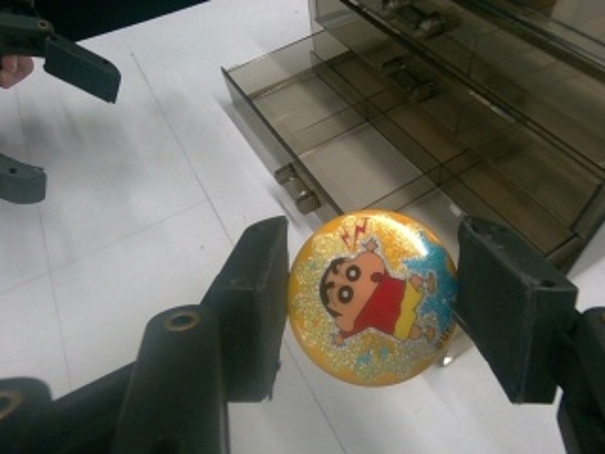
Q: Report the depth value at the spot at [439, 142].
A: 0.224 meters from the camera.
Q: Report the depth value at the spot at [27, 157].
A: 0.294 meters from the camera.
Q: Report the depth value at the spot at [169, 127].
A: 0.294 meters from the camera.
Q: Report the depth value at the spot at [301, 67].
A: 0.304 meters from the camera.
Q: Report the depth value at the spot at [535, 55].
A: 0.139 meters from the camera.
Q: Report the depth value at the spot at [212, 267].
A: 0.220 meters from the camera.
